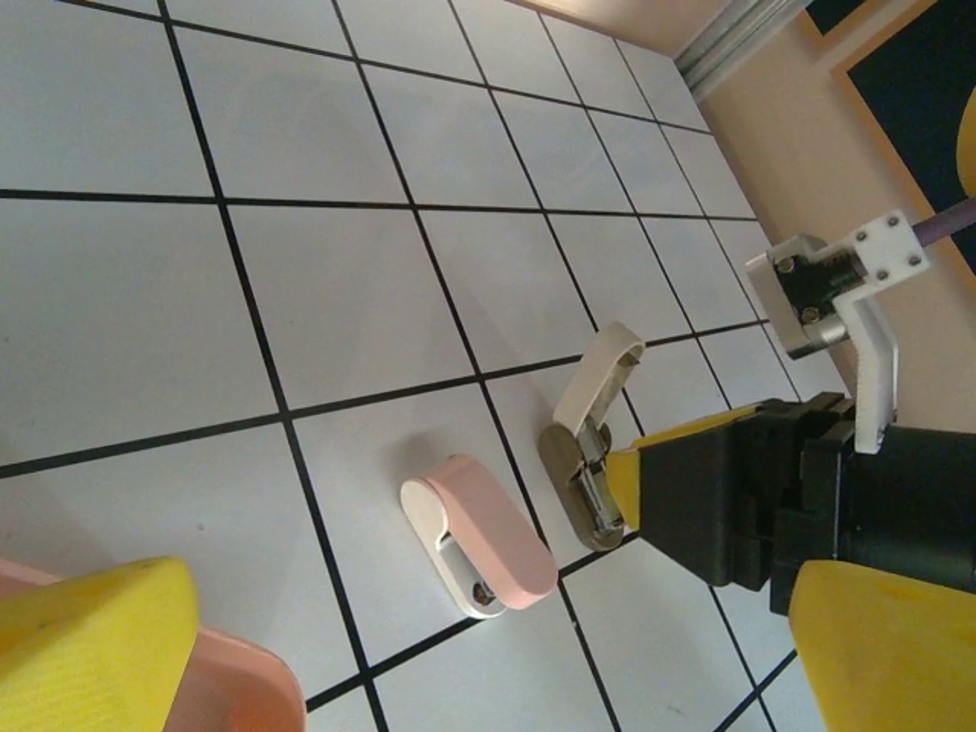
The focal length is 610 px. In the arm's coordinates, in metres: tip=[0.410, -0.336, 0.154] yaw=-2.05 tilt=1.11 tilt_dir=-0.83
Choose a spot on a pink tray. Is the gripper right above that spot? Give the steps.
Pink tray: pixel (238, 687)
Going straight down, the gripper lands at: (289, 647)
Error right in the picture ≈ -0.003 m
Error up in the picture ≈ -0.009 m
Picture right, in the arm's axes = (cos(yaw), sin(yaw)) = (cos(-2.05), sin(-2.05)) = (-0.461, -0.887)
Picture up, in the arm's axes = (-sin(yaw), cos(yaw)) = (0.887, -0.461)
Move = error right × picture right + error up × picture up = -0.003 × (-0.461, -0.887) + (-0.009) × (0.887, -0.461) = (-0.007, 0.007) m
New position = tip + move = (0.410, -0.336) + (-0.007, 0.007) = (0.403, -0.329) m
Length of the move = √((-0.007)² + 0.007²) = 0.010 m
Lined up (within 0.02 m)? 0.010 < 0.02, so yes
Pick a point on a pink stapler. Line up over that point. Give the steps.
Pink stapler: pixel (493, 563)
Going straight down, the gripper lands at: (289, 647)
Error right in the picture ≈ 0.073 m
Error up in the picture ≈ 0.033 m
Picture right, in the arm's axes = (cos(yaw), sin(yaw)) = (cos(-2.05), sin(-2.05)) = (-0.461, -0.887)
Picture up, in the arm's axes = (-sin(yaw), cos(yaw)) = (0.887, -0.461)
Move = error right × picture right + error up × picture up = 0.073 × (-0.461, -0.887) + 0.033 × (0.887, -0.461) = (-0.004, -0.080) m
New position = tip + move = (0.410, -0.336) + (-0.004, -0.080) = (0.406, -0.416) m
Length of the move = √((-0.004)² + (-0.080)²) = 0.080 m
Lined up already (within 0.02 m)? 0.080 ≥ 0.02, so no
